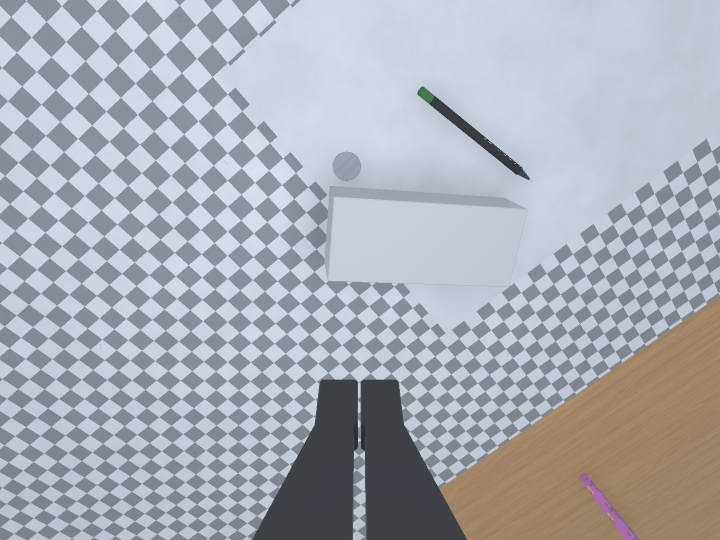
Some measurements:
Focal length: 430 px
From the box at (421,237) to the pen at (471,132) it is 9.9 cm.
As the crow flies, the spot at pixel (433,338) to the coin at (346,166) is 19.6 cm.
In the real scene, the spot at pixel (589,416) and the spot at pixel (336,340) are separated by 180.1 cm, point to point.
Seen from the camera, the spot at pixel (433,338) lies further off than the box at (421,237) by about 9.4 cm.
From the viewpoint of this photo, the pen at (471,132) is 35.5 cm away.
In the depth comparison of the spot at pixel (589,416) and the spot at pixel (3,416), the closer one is the spot at pixel (3,416).
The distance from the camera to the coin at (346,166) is 35.6 cm.
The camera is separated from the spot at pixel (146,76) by 31.6 cm.
